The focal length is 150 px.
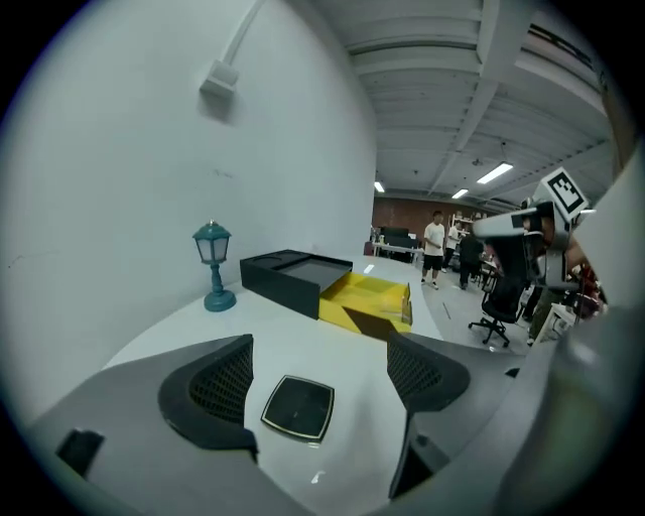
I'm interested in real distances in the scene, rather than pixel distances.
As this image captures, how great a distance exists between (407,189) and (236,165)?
229.39 inches

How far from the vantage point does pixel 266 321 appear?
0.27m

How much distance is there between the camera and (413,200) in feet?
15.31

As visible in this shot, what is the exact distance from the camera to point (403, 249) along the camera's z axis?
3.40 metres

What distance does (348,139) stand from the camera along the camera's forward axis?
93.4cm

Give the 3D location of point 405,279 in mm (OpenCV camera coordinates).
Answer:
(323, 77, 538)

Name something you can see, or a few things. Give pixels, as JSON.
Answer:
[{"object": "white table", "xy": [181, 327]}, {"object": "square black gold-rimmed makeup compact", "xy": [298, 408]}]

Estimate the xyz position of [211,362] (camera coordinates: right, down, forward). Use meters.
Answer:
(-0.044, 0.041, 0.046)

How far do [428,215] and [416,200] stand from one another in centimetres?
68.4

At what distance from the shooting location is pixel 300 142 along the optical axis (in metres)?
0.55

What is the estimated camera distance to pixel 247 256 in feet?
1.49

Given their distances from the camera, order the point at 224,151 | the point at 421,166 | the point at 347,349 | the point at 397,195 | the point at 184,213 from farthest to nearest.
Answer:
the point at 397,195
the point at 421,166
the point at 224,151
the point at 184,213
the point at 347,349

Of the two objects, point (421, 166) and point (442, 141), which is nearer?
point (442, 141)

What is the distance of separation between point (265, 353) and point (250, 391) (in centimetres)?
6.6

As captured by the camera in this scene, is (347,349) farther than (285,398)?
Yes

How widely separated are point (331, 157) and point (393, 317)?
2.855ft

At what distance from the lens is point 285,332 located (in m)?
0.25

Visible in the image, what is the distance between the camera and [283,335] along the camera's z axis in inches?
9.67
